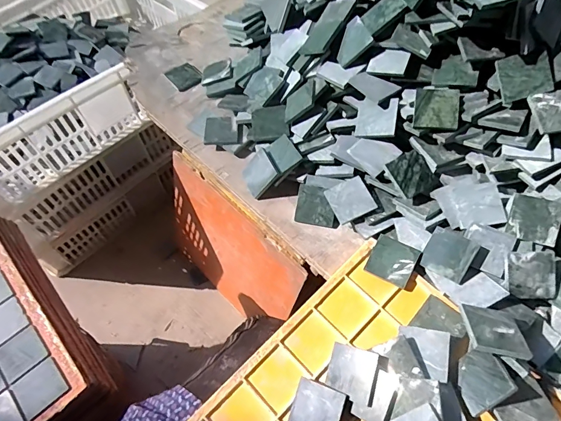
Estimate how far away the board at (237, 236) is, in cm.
84.8
